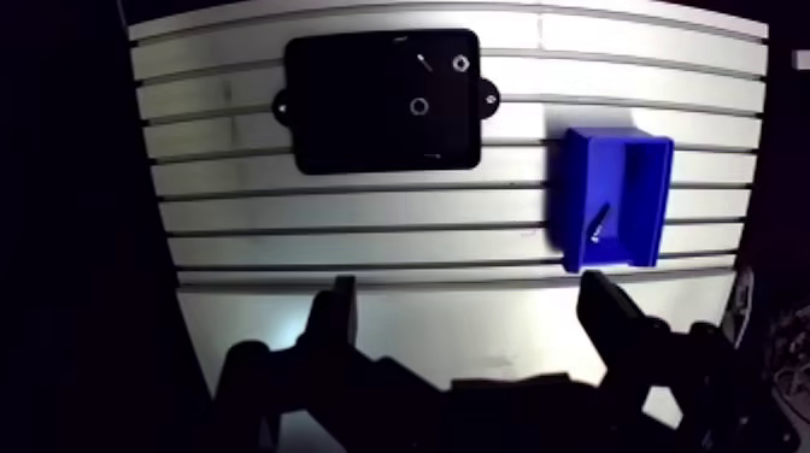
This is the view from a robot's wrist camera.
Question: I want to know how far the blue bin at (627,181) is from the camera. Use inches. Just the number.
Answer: 19.5

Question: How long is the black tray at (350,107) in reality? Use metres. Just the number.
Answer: 0.240

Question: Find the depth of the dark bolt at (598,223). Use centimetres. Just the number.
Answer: 51.6

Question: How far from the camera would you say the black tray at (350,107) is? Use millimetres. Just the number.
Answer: 480

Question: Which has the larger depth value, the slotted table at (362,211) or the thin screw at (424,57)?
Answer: slotted table

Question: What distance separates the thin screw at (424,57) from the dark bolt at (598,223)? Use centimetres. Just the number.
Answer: 28.1

